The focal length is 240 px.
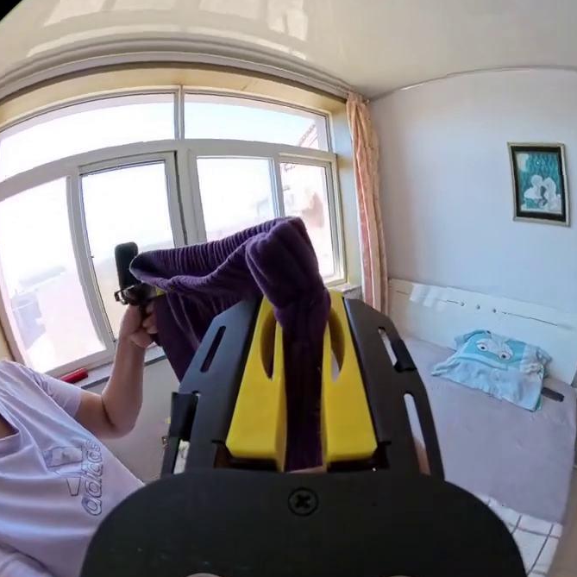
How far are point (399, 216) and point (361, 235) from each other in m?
0.486

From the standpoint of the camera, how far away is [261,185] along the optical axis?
2.180 m

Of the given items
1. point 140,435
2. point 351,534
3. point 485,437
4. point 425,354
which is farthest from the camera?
point 425,354

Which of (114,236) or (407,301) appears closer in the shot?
(114,236)

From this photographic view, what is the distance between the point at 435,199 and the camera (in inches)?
79.08

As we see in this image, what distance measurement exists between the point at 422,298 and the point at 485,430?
1.503 meters

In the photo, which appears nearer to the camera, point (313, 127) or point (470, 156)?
point (470, 156)

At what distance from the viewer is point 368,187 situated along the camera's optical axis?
2.241 m

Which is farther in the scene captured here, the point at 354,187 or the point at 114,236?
the point at 354,187

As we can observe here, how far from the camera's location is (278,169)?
86.61 inches

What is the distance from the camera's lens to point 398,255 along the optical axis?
247.7 cm

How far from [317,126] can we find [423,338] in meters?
2.668

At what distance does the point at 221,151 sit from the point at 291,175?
78.0 cm

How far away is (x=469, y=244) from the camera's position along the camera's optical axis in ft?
5.999

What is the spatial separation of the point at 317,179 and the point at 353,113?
834mm

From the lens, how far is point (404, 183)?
2.218 meters

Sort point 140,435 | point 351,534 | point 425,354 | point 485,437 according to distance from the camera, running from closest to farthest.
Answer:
point 351,534
point 485,437
point 140,435
point 425,354

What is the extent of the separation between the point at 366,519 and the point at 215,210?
215.1 cm

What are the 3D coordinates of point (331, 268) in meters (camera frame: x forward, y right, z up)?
(2.720, 0.487, 0.232)

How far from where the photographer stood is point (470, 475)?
0.802 meters

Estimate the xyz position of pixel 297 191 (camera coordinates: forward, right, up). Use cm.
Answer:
(243.4, 7.7, 101.8)

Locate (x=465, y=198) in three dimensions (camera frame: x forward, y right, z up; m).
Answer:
(1.768, 1.572, 0.874)

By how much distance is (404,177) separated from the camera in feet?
7.204
